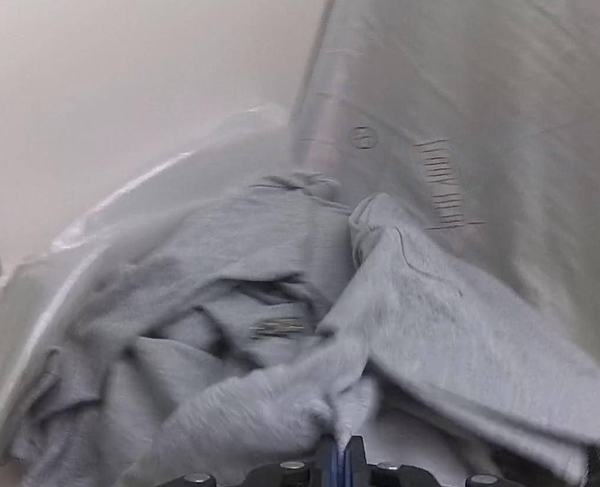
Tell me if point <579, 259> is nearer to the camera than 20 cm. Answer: no
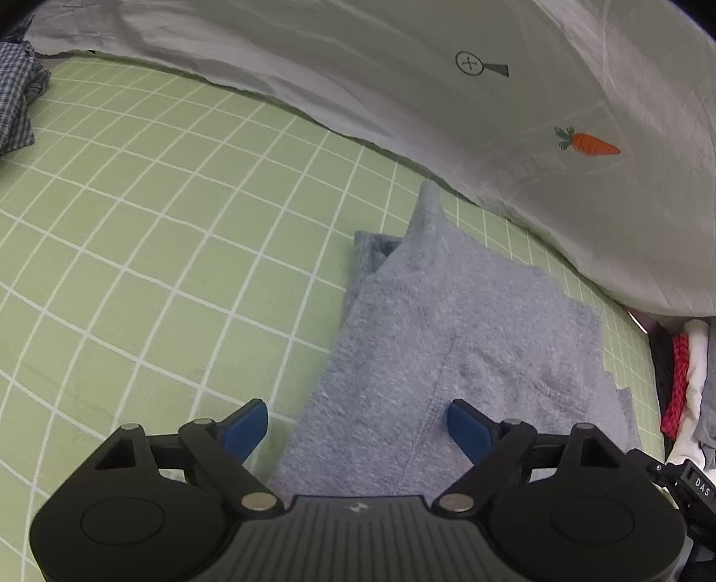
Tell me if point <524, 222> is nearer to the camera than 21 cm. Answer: no
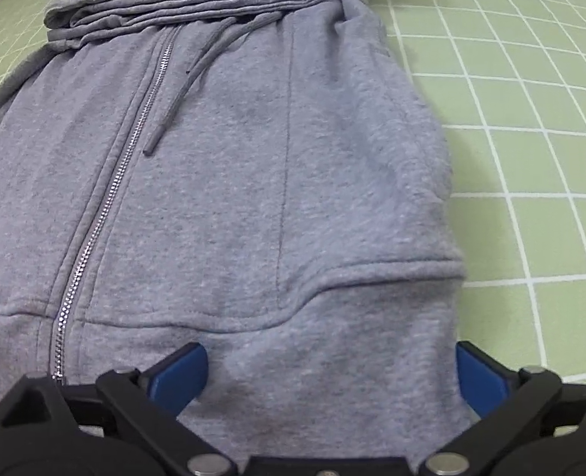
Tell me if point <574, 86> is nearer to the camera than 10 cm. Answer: no
